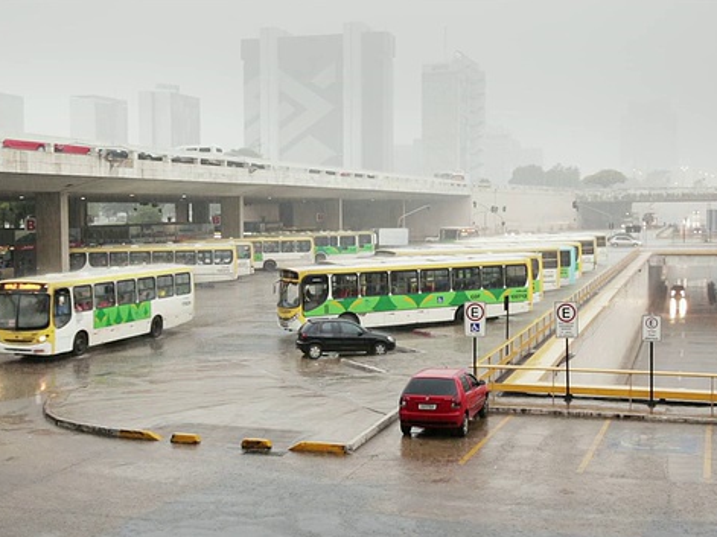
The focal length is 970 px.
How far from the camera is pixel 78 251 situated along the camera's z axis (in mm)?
59169

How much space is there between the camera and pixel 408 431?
20564 mm

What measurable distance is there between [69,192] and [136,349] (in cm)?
2814

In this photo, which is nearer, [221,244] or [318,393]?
[318,393]

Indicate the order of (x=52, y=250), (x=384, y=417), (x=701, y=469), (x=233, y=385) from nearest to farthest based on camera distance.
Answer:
1. (x=701, y=469)
2. (x=384, y=417)
3. (x=233, y=385)
4. (x=52, y=250)

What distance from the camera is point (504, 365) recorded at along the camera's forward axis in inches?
1028

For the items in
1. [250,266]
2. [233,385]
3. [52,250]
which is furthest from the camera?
[250,266]

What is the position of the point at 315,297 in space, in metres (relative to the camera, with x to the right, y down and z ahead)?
(-1.58, 1.07, 35.83)

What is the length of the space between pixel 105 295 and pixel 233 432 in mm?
14563

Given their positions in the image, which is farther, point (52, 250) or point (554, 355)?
point (52, 250)

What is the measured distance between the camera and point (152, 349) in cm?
3437

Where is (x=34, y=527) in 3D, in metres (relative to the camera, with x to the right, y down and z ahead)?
(-4.80, 3.83, 14.29)

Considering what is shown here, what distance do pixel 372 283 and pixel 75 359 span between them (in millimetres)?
11451

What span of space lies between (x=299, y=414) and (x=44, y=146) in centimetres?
3593

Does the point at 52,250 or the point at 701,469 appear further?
the point at 52,250

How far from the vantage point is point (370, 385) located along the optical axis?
26590mm

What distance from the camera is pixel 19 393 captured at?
2630cm

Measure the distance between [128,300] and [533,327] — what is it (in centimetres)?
1470

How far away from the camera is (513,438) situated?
792 inches

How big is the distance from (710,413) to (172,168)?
46.1 metres

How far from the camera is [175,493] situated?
52.8 ft

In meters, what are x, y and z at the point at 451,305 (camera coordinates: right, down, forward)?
(3.76, 1.48, 39.22)

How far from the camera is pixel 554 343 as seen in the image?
3340 cm
